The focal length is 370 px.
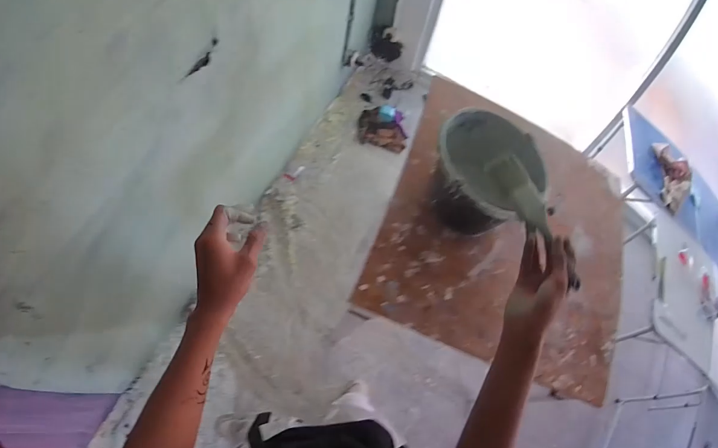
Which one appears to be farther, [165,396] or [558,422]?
[558,422]

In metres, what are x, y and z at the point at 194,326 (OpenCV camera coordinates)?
(-0.184, 0.119, 0.381)

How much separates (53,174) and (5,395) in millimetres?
593

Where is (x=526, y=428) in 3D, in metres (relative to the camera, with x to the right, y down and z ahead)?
(0.896, 0.981, 1.507)

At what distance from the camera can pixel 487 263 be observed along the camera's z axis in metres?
0.880

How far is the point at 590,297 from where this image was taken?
90.2cm

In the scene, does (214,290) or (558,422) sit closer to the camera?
(214,290)

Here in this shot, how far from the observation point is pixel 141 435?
29.7 centimetres

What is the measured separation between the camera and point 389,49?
2047 mm

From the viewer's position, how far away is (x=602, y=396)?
2.808ft

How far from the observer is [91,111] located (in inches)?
20.43

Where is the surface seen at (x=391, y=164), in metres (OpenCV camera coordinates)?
(0.177, -0.314, 1.939)

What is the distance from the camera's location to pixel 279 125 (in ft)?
4.491

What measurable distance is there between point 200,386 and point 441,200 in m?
0.718

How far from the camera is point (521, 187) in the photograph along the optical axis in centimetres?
46.5

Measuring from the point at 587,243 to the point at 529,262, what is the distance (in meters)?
0.715

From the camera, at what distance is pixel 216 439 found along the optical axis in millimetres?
1247

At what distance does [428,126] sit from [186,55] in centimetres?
64.7

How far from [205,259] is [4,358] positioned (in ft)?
2.076

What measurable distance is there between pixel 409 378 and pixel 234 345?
774mm
